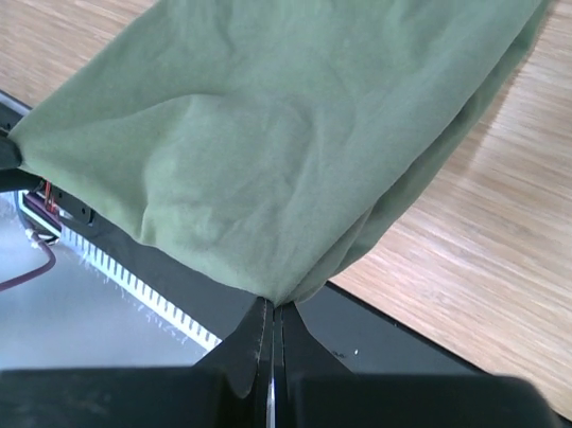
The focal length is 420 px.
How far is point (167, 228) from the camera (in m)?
0.225
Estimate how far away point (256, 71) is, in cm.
25.2
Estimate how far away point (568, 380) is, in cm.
24.8
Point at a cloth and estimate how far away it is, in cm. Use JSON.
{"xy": [255, 137], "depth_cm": 23.7}
